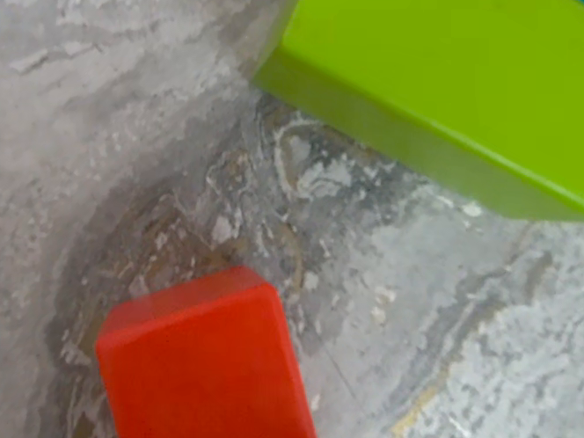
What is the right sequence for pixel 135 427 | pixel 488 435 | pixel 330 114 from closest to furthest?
pixel 135 427 < pixel 330 114 < pixel 488 435

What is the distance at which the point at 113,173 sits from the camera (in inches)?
4.23

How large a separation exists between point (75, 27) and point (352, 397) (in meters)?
0.085

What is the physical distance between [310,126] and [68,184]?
4.7 centimetres

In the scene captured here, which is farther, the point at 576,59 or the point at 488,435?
the point at 488,435

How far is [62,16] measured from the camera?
0.104 m

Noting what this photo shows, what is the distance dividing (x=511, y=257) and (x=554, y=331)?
17mm

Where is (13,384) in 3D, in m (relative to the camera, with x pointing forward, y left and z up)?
(0.105, 0.052, -0.029)

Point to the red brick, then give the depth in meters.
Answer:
(203, 374), 0.084 meters

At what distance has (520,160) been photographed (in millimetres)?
94

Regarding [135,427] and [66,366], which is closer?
[135,427]

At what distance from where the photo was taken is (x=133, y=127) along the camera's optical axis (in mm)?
108

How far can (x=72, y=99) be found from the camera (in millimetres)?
105

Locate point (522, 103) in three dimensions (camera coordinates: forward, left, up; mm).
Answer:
(94, -34, 17)

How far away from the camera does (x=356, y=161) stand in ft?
0.386

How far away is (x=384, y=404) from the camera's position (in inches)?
4.78

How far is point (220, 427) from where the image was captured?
0.085 meters
